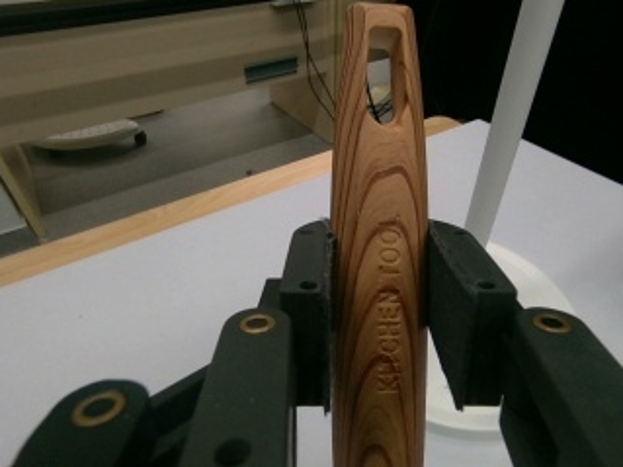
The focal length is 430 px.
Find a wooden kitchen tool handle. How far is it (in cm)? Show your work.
Location: (379, 241)
Edge pixels: (334, 235), (426, 235)
Span in the image = 426 - 334 = 92 px
Physical span ~ 2.1 cm
Distance = focal length * physical span / span in the image = 430 * 2.1 / 92 = 9.8 cm
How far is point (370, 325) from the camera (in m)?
0.095
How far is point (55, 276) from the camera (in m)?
0.396
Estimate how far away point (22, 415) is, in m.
0.294
